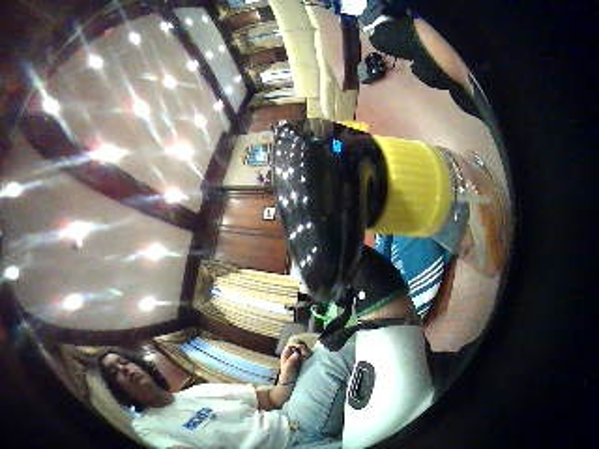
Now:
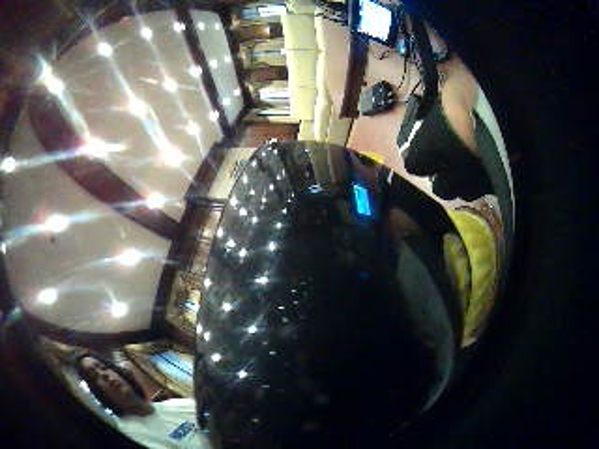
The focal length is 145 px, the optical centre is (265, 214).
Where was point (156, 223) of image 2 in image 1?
[175, 217]
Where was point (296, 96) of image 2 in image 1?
[298, 75]
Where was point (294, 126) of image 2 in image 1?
[301, 105]
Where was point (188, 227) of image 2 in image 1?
[207, 217]
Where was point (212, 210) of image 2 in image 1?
[228, 198]
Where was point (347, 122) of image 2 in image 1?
[352, 95]
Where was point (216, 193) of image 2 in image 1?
[230, 181]
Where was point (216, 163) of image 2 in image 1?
[226, 152]
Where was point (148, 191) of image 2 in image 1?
[164, 187]
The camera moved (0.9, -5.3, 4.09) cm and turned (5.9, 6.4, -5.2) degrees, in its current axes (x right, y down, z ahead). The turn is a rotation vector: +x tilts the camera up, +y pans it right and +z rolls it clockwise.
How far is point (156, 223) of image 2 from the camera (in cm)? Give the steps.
Match in image 1: (175, 217)
Lens distortion: too large to triangulate
Depth by eye ≈ 323.5 cm
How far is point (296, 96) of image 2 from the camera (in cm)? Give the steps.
Match in image 1: (298, 75)
Lens distortion: too large to triangulate
Depth by eye ≈ 165.9 cm
